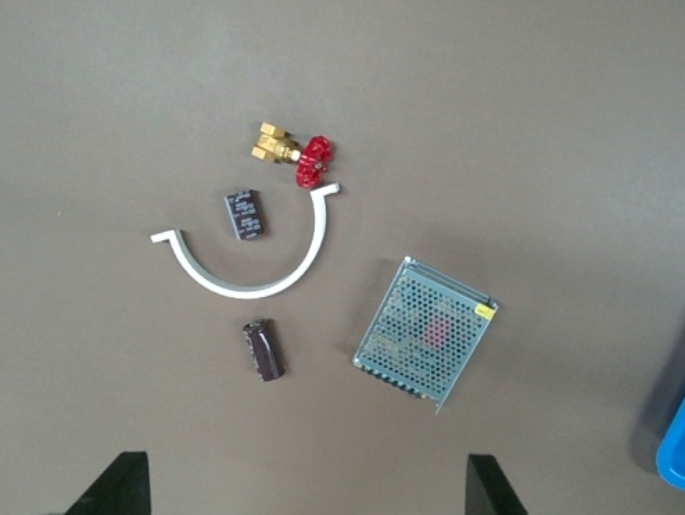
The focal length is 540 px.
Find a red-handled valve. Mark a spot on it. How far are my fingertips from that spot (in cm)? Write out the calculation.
Where the fingertips would meet: at (307, 484), depth ~ 16.4 cm
Red-handled valve: at (316, 153), depth ~ 50.4 cm
Forward = object depth - fingertip depth = 50.4 - 16.4 = 34.0 cm
Right of the fingertips ~ -1.3 cm
Down from the fingertips ~ -18.1 cm
Total distance = sqrt(forward**2 + right**2 + down**2) = sqrt(34.0**2 + (-1.3)**2 + (-18.1)**2) = 38.5 cm
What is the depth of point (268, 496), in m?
0.631
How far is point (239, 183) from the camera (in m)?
0.556
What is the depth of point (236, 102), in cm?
53.8
